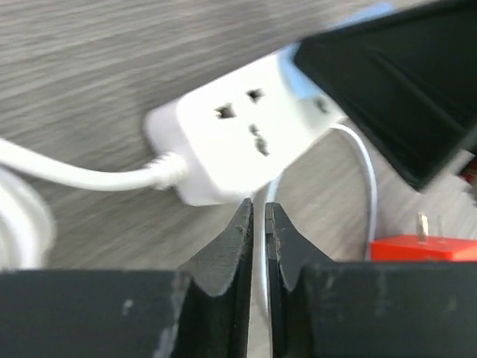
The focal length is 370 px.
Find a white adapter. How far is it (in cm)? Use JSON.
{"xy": [242, 127], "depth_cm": 15.8}
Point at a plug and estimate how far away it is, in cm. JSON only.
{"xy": [405, 247], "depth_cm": 23.0}
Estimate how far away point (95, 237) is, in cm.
14.8
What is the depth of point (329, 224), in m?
0.238
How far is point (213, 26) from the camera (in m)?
0.194
